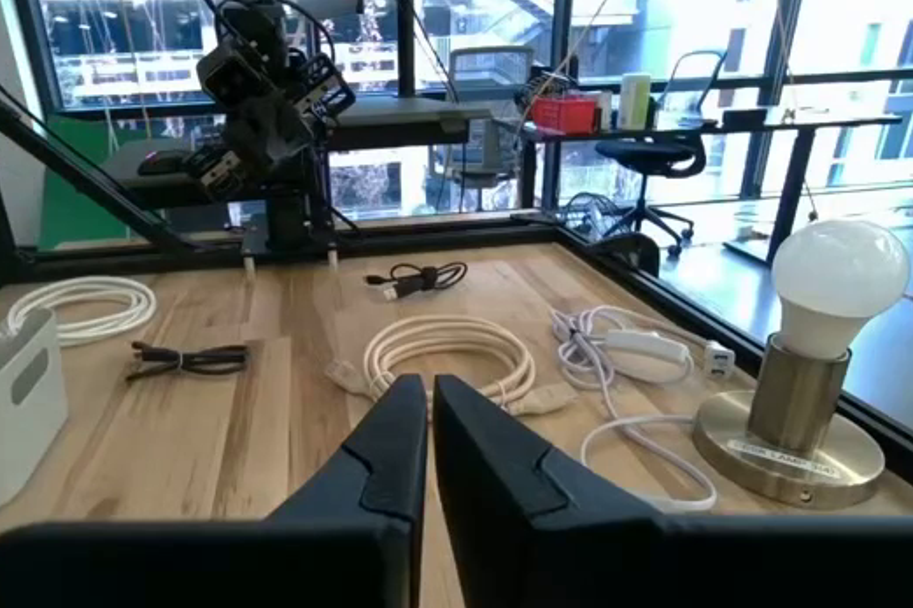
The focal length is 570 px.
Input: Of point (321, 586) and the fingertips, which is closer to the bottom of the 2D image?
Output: Point (321, 586)
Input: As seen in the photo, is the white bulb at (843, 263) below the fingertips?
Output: No
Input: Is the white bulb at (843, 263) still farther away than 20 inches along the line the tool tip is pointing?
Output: No
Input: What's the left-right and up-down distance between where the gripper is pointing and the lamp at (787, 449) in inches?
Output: Right 9.2 inches; down 5.8 inches
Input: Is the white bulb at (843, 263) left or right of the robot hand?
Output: Right
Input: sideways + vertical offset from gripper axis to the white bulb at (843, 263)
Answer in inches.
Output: Right 9.1 inches; down 1.2 inches
